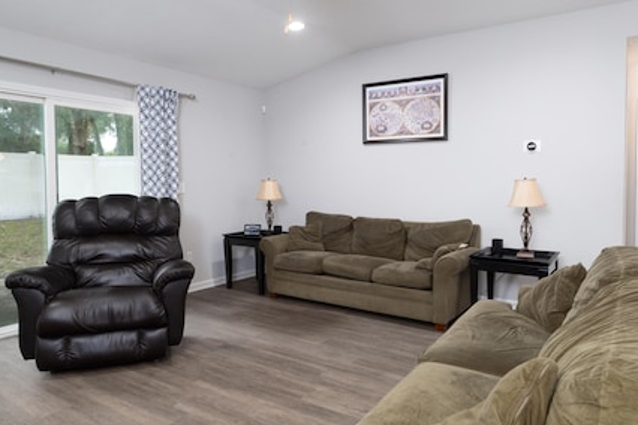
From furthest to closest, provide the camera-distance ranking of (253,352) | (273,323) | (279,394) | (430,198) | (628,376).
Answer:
(430,198)
(273,323)
(253,352)
(279,394)
(628,376)

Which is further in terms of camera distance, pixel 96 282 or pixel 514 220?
pixel 514 220

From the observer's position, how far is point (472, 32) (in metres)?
4.37

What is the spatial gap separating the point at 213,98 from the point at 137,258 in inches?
97.1

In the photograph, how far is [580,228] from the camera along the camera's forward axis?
3957 millimetres

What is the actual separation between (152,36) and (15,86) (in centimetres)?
122

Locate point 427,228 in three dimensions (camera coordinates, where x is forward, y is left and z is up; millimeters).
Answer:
(4523, -1119, -158)

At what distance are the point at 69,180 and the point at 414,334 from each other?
137 inches

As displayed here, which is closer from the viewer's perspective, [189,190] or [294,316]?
[294,316]

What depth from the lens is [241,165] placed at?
586 centimetres

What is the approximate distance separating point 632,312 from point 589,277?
0.85 meters

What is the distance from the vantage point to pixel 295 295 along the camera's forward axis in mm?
4745

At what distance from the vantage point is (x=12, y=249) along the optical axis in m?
3.89

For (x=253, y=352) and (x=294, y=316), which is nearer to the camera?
(x=253, y=352)

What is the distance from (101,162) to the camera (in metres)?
4.48

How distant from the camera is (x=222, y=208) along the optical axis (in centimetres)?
562

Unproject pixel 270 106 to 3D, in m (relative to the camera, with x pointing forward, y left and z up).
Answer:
(6.03, 0.66, 1.46)

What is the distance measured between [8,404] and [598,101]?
4.90 metres

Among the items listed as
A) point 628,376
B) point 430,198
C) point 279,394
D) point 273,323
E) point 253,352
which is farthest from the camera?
point 430,198

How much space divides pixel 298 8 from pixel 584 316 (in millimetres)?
3380

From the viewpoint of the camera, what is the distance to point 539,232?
13.6ft

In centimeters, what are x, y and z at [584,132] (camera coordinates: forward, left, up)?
(389, -238, 72)

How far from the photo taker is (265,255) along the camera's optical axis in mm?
4885
